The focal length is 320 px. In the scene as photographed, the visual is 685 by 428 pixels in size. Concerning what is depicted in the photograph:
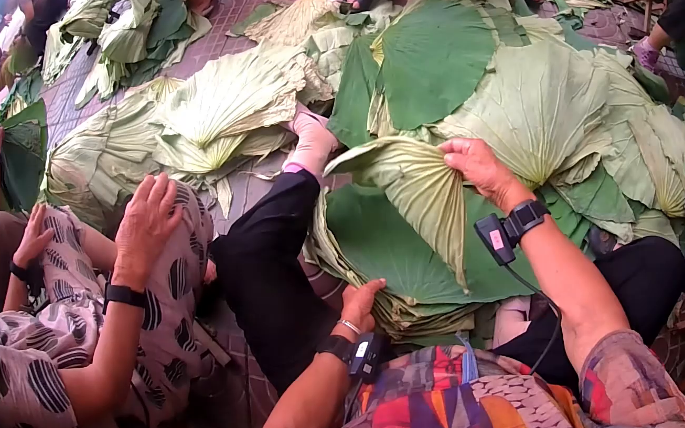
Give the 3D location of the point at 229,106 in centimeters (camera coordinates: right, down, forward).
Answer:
(-32.9, -28.5, 83.0)

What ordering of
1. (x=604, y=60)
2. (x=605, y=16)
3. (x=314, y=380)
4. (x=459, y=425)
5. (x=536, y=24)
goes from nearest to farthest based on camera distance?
1. (x=459, y=425)
2. (x=314, y=380)
3. (x=604, y=60)
4. (x=536, y=24)
5. (x=605, y=16)

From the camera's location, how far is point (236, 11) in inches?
40.79

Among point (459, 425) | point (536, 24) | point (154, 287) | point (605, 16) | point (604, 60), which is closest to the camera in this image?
point (459, 425)

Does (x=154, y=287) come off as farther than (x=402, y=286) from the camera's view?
No

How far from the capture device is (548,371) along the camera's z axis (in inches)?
15.09

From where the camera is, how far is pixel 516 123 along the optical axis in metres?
0.62

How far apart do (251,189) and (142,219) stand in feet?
1.42

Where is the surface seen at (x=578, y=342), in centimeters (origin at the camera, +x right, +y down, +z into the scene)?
(24.9, 15.6, 26.8)

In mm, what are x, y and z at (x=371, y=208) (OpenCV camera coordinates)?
(68, -13, 745)

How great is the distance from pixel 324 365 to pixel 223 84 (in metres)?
0.82

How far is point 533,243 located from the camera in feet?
1.13

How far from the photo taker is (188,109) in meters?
0.89

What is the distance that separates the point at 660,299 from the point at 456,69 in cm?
67.0

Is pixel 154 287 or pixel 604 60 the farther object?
pixel 604 60

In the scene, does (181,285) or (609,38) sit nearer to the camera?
(181,285)

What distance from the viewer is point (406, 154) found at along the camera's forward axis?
50.0 cm

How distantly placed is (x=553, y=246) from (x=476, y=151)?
16.8 cm

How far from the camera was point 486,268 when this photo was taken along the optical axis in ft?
1.98

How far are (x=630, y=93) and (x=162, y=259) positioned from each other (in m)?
1.11

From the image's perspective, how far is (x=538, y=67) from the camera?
1.910ft

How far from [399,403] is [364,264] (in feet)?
1.16

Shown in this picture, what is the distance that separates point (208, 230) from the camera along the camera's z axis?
0.62 meters
